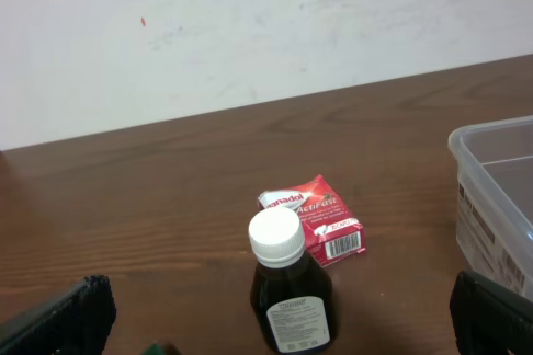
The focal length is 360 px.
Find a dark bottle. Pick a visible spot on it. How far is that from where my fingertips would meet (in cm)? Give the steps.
Where the fingertips would meet: at (269, 291), depth ≈ 9.5 cm
Dark bottle: at (291, 288), depth ≈ 20.6 cm
Ahead = object depth − fingertip depth = 20.6 − 9.5 = 11.1 cm
Right of the fingertips ≈ 1.1 cm
Down from the fingertips ≈ 3.8 cm
Total distance = √(ahead² + right² + down²) = √(11.1² + 1.1² + 3.8²) = 11.8 cm
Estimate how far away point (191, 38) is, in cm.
55.7
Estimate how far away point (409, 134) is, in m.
0.450
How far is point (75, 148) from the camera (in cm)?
61.9
